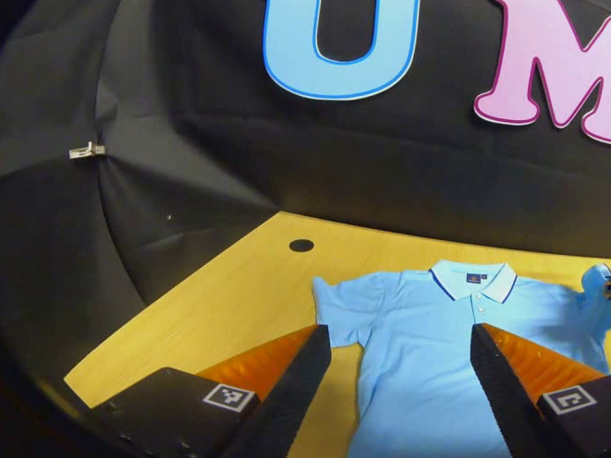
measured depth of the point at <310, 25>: 0.409 m
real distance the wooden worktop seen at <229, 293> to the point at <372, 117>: 0.418 m
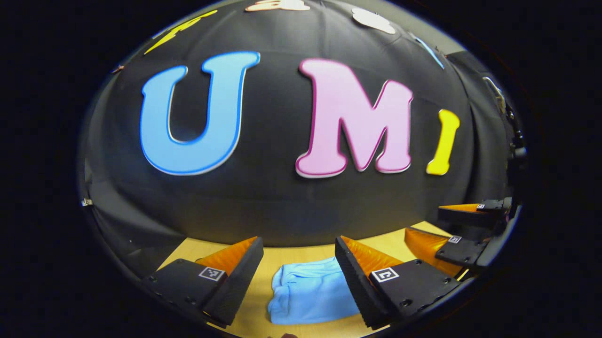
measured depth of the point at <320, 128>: 0.291 m
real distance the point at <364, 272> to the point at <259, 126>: 0.288 m
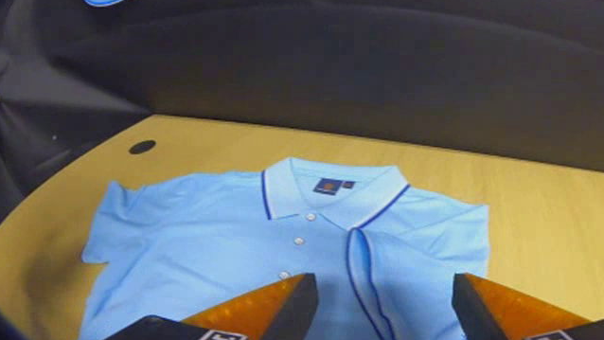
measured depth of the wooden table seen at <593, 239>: 0.195 m
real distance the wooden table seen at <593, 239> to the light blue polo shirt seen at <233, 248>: 0.432 m
